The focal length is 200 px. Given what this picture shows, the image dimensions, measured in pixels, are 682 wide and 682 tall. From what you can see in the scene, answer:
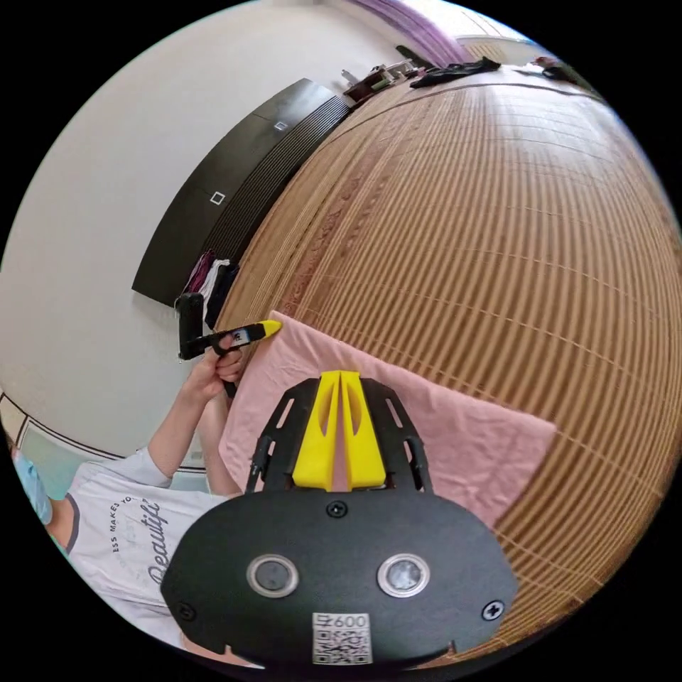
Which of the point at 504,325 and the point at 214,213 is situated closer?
the point at 504,325

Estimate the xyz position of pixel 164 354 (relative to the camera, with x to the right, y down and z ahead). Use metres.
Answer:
(-1.585, 0.046, 1.435)

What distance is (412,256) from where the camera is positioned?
28.6 centimetres

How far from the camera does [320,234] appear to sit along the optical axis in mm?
513

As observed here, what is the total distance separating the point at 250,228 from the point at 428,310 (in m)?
1.728

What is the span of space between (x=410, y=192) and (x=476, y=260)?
0.231 metres

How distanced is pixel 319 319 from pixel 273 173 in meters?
1.773

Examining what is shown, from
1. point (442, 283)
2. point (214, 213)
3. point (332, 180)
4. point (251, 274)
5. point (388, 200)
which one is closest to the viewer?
point (442, 283)

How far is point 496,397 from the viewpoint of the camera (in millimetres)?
163

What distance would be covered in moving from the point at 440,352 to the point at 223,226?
1.795 metres

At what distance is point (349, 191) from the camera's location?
48.3 centimetres

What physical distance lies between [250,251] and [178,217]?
2.841ft

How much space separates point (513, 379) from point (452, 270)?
0.519 ft

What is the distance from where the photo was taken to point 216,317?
107.1cm

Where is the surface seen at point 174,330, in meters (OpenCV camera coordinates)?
(-1.440, -0.163, 1.426)

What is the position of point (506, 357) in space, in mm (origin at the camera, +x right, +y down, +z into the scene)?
(177, 9, 165)

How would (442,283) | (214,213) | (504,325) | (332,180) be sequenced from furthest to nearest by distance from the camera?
1. (214,213)
2. (332,180)
3. (442,283)
4. (504,325)

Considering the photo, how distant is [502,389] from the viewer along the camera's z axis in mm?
160

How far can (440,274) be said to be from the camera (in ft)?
0.805

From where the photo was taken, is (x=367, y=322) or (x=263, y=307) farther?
(x=263, y=307)

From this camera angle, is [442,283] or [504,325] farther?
[442,283]

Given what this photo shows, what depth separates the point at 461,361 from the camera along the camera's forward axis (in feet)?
0.654

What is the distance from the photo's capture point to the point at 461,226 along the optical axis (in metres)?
0.233
